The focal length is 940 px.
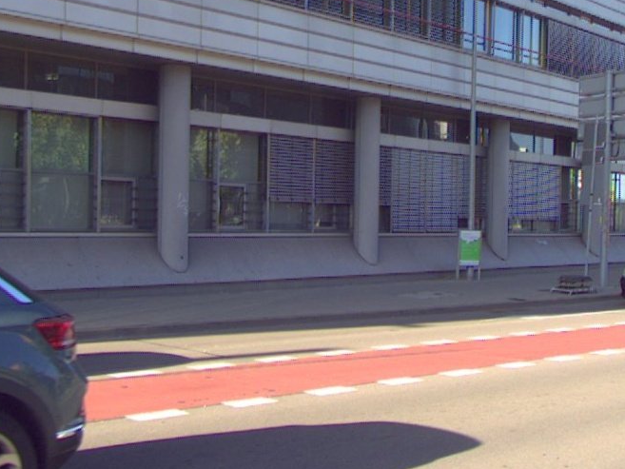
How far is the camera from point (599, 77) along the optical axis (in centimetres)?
2458

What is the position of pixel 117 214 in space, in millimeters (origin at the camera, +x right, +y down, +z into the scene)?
(-3799, -369, 18287)

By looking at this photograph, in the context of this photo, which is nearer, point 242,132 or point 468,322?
point 468,322

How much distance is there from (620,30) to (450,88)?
1011 cm

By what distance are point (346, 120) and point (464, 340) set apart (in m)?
10.9

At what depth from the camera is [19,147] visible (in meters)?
16.9

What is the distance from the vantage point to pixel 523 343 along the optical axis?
12.8m

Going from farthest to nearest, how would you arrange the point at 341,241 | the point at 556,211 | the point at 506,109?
the point at 556,211, the point at 506,109, the point at 341,241

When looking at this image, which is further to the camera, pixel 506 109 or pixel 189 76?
pixel 506 109

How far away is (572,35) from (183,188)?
1554cm

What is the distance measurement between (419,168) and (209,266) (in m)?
8.23

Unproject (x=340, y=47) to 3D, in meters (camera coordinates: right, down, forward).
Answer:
(0.60, -3.98, 20.82)

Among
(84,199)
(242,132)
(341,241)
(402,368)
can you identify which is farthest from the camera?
(341,241)

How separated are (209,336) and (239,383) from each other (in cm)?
393

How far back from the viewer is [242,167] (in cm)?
2082

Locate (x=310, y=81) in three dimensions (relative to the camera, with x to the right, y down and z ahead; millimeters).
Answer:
(-50, -3278, 20958)

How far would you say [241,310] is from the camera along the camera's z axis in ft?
51.1

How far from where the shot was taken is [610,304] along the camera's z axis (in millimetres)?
19379

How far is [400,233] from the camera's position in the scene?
24447 mm

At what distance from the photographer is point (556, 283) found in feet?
72.0

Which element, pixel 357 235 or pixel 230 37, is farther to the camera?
pixel 357 235

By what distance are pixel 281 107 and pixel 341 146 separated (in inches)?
83.8

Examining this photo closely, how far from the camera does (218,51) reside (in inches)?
725
